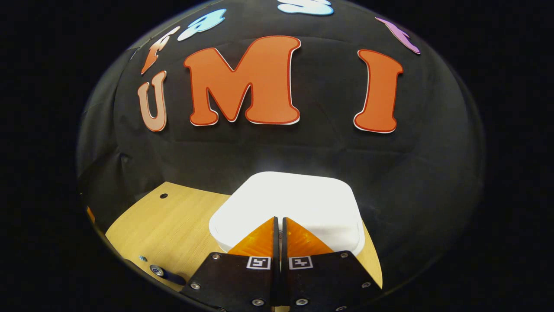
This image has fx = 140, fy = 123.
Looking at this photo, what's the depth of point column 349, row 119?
0.320 m from the camera.
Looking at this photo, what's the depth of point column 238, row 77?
0.289 m from the camera.
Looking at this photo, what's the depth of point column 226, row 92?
0.312 m from the camera.
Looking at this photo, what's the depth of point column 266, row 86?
0.300 m from the camera.
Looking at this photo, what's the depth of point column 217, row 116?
0.357 m from the camera.
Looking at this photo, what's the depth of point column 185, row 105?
0.345 m from the camera.
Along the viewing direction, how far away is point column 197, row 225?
Roughly 0.380 m.
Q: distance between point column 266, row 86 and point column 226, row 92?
It's about 0.110 m.
